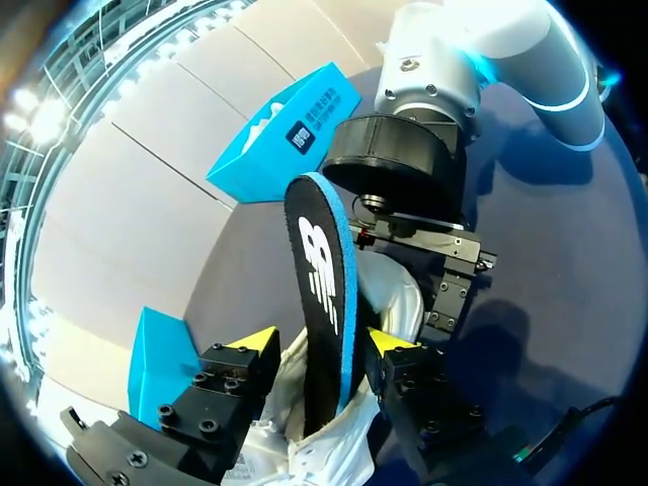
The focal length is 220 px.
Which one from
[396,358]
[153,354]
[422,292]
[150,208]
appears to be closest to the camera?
[396,358]

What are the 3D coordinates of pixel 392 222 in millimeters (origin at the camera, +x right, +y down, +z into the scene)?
(48, -18, 140)

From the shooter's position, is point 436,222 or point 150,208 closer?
point 436,222

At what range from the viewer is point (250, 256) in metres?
0.42

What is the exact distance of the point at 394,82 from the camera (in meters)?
0.12

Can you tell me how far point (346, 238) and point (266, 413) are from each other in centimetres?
13.4

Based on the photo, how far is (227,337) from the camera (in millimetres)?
350

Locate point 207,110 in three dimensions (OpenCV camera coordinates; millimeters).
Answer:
(-952, -1131, 1309)

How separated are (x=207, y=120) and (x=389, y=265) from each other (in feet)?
6.15

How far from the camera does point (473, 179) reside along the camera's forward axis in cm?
20.0

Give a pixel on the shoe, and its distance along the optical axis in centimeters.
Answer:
[397,298], 11.5 centimeters

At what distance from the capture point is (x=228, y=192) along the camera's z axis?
549 mm

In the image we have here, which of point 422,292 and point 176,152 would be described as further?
point 176,152

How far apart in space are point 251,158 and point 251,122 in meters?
0.36

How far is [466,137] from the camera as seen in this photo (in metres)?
0.13

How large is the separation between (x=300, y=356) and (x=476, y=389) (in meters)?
0.15

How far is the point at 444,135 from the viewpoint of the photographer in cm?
10.4

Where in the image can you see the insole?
(322,305)

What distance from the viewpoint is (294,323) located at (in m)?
0.27
